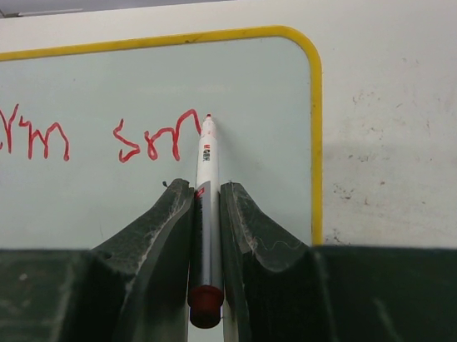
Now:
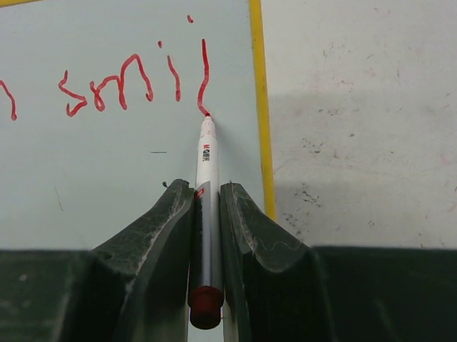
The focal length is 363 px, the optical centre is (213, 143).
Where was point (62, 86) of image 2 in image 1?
[117, 133]
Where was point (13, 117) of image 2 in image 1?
[66, 158]
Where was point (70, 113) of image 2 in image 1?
[122, 159]
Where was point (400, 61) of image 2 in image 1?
[430, 111]
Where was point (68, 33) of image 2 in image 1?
[129, 84]
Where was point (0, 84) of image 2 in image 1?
[56, 126]
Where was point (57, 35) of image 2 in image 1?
[117, 85]
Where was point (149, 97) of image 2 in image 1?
hidden
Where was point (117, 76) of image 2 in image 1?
[173, 128]
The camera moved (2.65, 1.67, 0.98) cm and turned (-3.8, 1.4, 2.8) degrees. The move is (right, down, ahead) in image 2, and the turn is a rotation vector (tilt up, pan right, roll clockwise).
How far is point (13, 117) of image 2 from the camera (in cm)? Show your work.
In image 1: (66, 158)
Lens distortion: small
With the camera's turn undone = (66, 158) rotated by (3.8, -1.4, -2.8) degrees = (56, 141)
Shift in x = 56 - 13 = 43 px
Pixels from centre = 56 - 213 = -157 px
Depth = (focal length × move right - pixels from centre × move ahead) / shift = (363 × 2.65 - (-157) × 0.98) / 43 = (961.95 - (-153.86)) / 43 = 1115.81 / 43 = 25.9 cm
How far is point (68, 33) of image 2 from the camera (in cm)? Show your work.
In image 1: (129, 84)
Lens distortion: small
With the camera's turn undone = (129, 84) rotated by (3.8, -1.4, -2.8) degrees = (115, 63)
Shift in x = 115 - 68 = 47 px
Pixels from centre = 115 - 213 = -98 px
Depth = (focal length × move right - pixels from centre × move ahead) / shift = (363 × 2.65 - (-98) × 0.98) / 47 = (961.95 - (-96.04)) / 47 = 1057.99 / 47 = 22.5 cm
